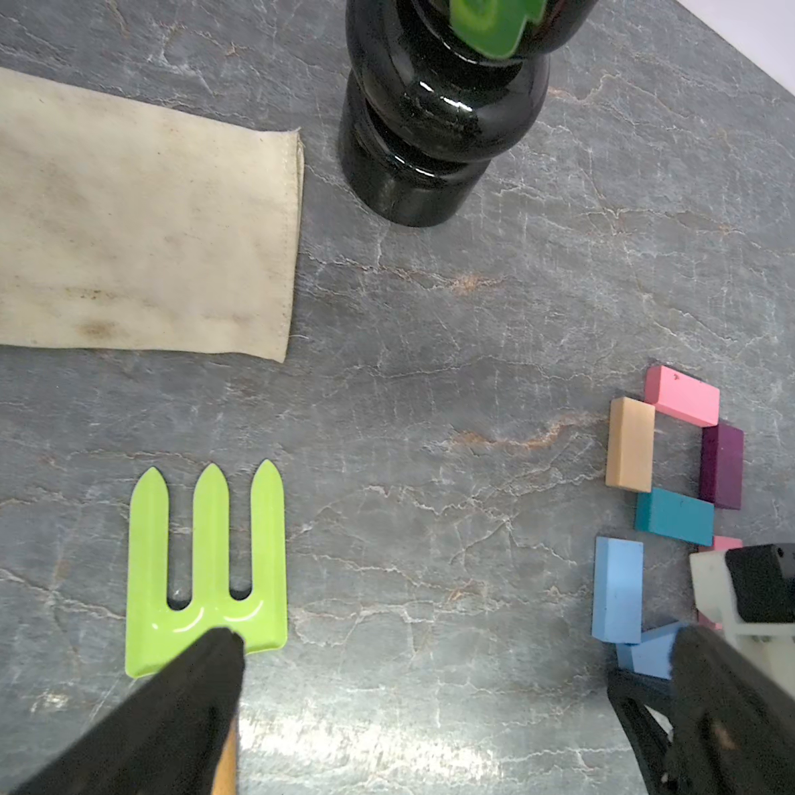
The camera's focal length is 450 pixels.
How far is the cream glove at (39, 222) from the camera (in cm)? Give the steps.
Real size ≈ 13.1 cm
Edge pixels: (26, 346), (54, 81)
Apparent size = √((54 − 26)² + (346 − 81)²) = 266 px
Depth = focal length × real size / apparent size = 450 × 13.1 / 266 = 22.2 cm
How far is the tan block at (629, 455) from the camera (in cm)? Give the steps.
Real size ≈ 6.0 cm
Edge pixels: (628, 490), (633, 400)
Apparent size = √((633 − 628)² + (490 − 400)²) = 90 px
Depth = focal length × real size / apparent size = 450 × 6.0 / 90 = 30.0 cm
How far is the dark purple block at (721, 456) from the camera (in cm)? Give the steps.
Real size ≈ 6.2 cm
Edge pixels: (719, 507), (723, 422)
Apparent size = √((723 − 719)² + (507 − 422)²) = 85 px
Depth = focal length × real size / apparent size = 450 × 6.2 / 85 = 32.8 cm
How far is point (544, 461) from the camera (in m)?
0.31
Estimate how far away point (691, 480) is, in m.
0.35
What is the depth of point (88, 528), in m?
0.21
